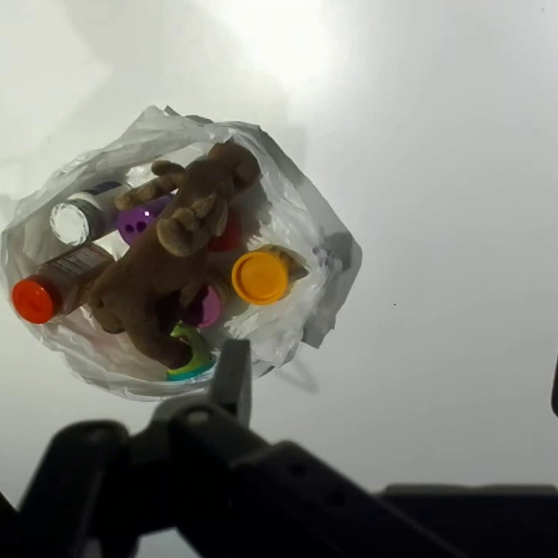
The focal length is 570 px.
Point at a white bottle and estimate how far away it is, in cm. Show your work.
Pixel: (83, 215)
Edges: (52, 229), (115, 204)
Apparent size = sqrt((115 - 52)^2 + (229 - 204)^2) = 68 px
Real size: about 6.2 cm
Depth = focal length * real size / apparent size = 570 * 6.2 / 68 = 52.0 cm
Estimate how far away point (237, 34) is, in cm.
49.4
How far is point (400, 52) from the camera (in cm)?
46.4
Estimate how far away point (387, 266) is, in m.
0.540
